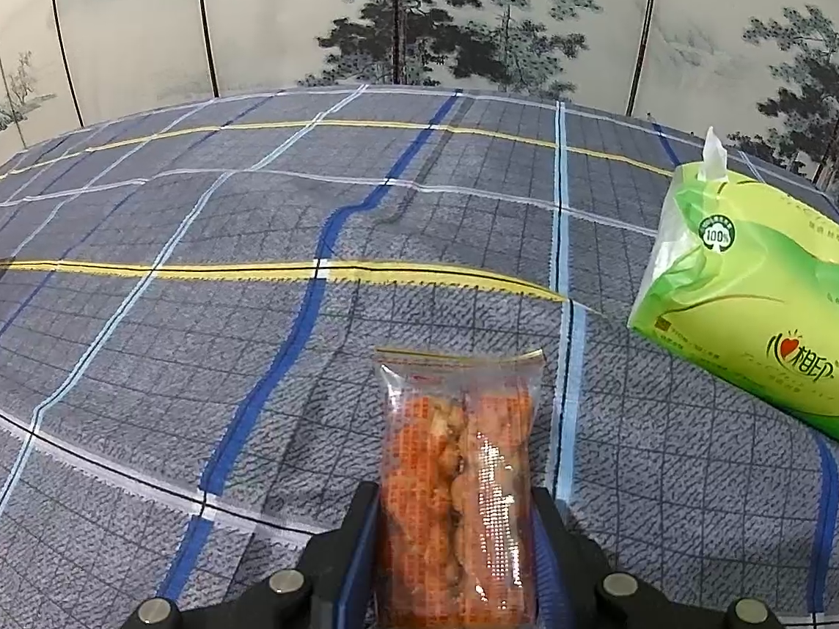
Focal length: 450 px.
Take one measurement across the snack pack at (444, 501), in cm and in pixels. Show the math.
Actual size ≈ 3.8 cm
Endpoints: (380, 499), (529, 504)
Size in pixels = √((529 − 380)² + (504 − 499)²) = 149 px
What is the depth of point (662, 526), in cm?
12.4
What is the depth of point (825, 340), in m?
0.123
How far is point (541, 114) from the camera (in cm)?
36.2
